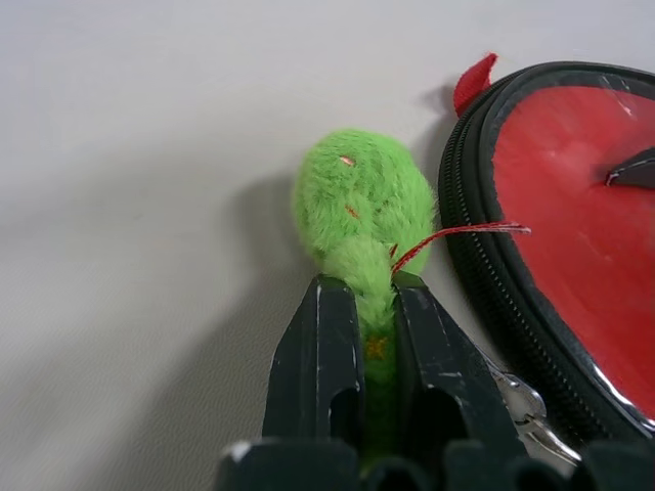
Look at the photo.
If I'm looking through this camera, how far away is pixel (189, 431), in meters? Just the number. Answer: 0.088
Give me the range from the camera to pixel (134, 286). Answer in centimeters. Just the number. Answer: 10.3
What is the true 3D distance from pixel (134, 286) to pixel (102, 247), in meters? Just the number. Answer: 0.015
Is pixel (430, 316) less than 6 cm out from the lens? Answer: no
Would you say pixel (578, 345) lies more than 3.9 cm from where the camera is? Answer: yes
